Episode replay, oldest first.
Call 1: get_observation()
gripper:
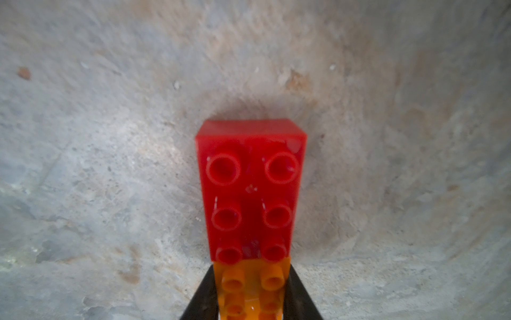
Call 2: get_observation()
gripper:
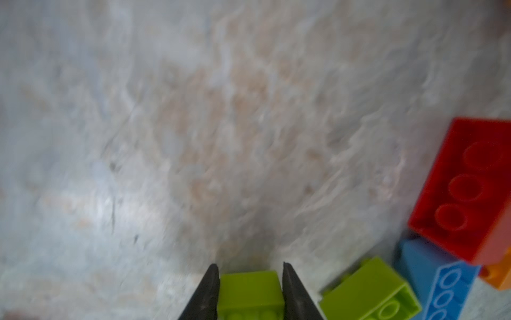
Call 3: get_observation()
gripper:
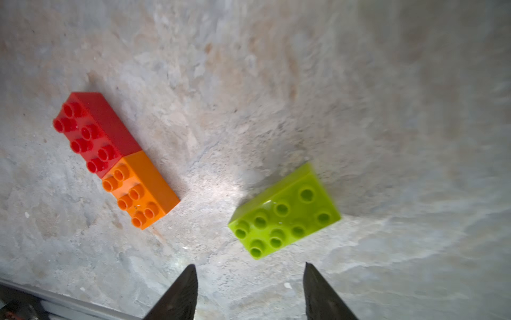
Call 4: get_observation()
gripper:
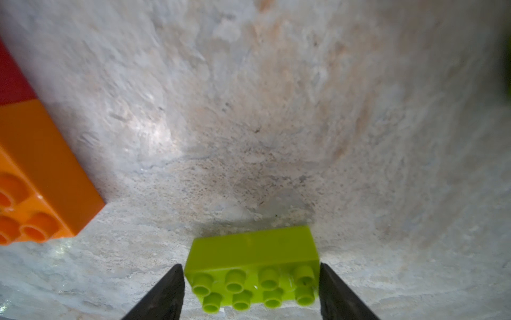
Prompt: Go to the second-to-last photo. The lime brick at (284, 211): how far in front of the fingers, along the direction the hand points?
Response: 2.0 cm

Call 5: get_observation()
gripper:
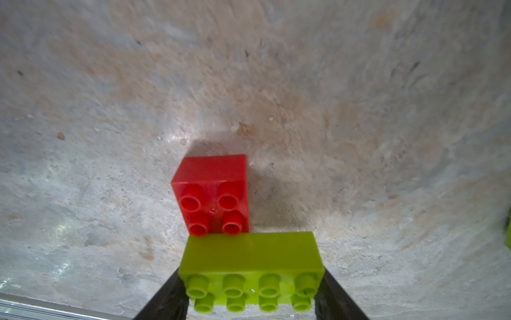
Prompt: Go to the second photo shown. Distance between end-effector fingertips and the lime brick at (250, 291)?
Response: 1.3 cm

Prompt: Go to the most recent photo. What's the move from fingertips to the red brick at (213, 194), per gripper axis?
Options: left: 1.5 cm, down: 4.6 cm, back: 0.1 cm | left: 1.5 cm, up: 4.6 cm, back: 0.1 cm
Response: left: 1.5 cm, up: 4.6 cm, back: 0.1 cm

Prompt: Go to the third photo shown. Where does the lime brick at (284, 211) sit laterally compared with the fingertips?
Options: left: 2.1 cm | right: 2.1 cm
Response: right: 2.1 cm

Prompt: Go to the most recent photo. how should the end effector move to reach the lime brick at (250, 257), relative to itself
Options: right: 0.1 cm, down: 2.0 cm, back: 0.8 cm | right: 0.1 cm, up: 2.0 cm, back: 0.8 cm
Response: right: 0.1 cm, up: 2.0 cm, back: 0.8 cm

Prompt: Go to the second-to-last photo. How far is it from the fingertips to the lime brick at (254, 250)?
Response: 1.6 cm

